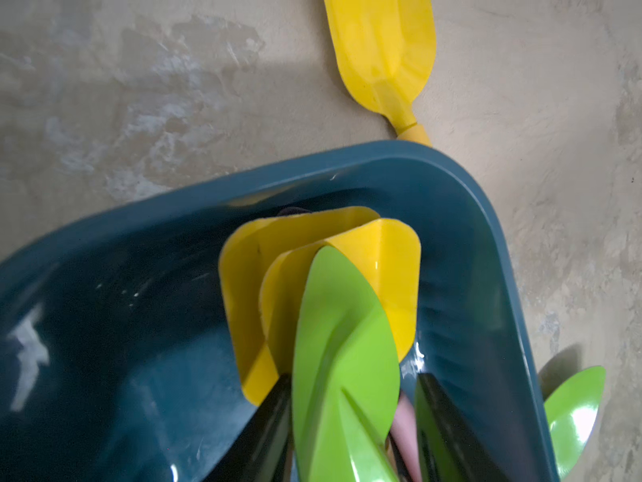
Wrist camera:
[INFO] offset from gripper axis to the yellow shovel seen at (383, 32): 14 millimeters to the right; 114 millimeters up
[INFO] the yellow shovel seen at (383, 32) forward offset from the jaw tips along the gripper's pointing direction: 119 millimeters
